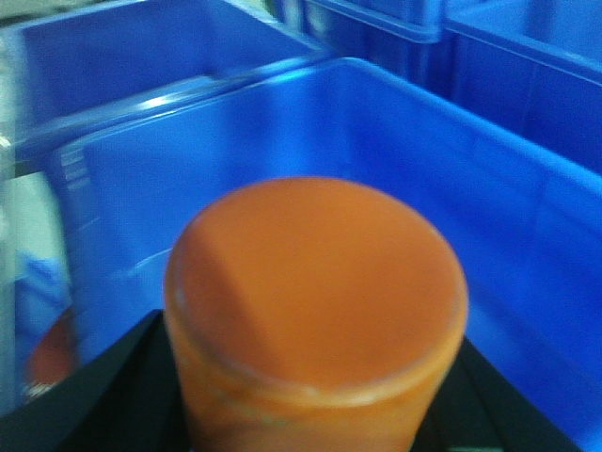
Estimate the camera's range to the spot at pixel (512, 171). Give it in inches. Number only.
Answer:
13.4
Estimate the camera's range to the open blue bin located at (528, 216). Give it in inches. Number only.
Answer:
13.5
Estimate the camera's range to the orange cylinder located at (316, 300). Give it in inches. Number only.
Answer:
2.8
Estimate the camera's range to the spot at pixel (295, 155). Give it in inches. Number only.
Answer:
21.1
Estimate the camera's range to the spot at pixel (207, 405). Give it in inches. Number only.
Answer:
2.8
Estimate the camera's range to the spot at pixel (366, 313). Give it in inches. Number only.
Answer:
2.7
